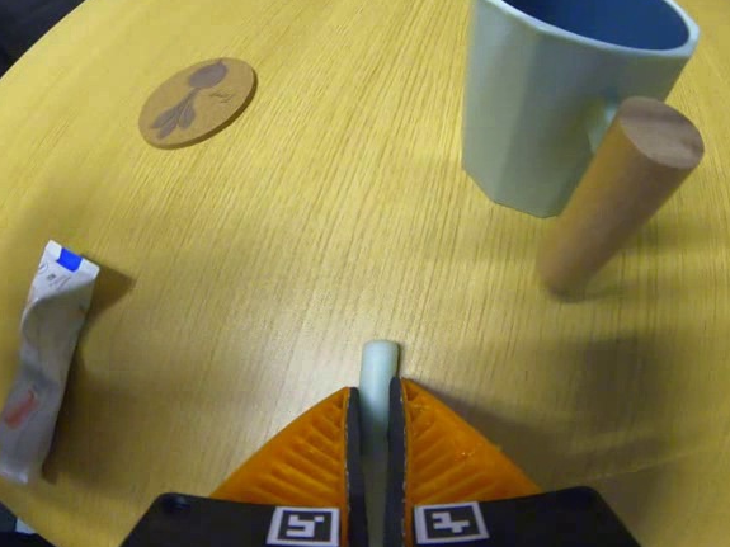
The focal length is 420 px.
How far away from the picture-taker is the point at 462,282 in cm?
15.9

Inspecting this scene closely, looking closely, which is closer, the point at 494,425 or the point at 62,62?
the point at 494,425

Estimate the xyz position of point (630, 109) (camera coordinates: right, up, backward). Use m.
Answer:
(0.054, 0.036, -0.064)

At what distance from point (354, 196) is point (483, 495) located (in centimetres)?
14.5

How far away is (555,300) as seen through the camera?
0.150 metres

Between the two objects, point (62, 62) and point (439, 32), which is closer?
point (439, 32)

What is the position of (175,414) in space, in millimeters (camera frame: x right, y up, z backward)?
(-83, -72, -156)

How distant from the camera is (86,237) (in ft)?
0.648

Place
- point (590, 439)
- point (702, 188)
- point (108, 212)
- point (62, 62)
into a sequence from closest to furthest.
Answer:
point (590, 439)
point (702, 188)
point (108, 212)
point (62, 62)

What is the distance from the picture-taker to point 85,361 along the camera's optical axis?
0.170 metres

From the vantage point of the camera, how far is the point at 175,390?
0.524 feet

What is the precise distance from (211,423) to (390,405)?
79 millimetres

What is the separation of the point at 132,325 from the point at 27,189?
0.183 metres

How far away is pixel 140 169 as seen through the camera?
20.9cm

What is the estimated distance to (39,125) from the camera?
0.254 m

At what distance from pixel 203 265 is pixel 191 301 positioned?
2.0 centimetres

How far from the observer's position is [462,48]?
0.207 metres

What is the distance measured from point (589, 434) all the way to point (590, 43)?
0.493 ft

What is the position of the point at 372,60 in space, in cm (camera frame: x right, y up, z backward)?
(0.4, 14.4, -21.2)

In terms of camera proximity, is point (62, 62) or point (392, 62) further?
point (62, 62)

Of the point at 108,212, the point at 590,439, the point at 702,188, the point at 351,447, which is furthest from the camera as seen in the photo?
the point at 108,212

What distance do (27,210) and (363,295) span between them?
25.8cm

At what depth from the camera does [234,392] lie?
157 millimetres
